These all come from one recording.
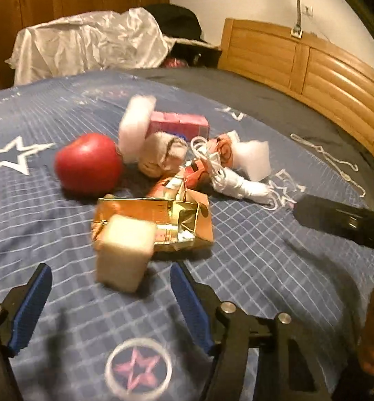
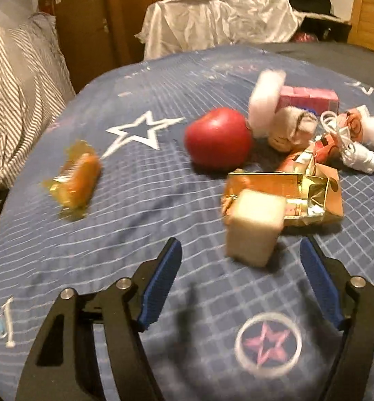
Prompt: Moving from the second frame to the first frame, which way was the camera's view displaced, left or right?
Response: right

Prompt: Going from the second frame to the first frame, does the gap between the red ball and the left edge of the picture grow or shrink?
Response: shrink

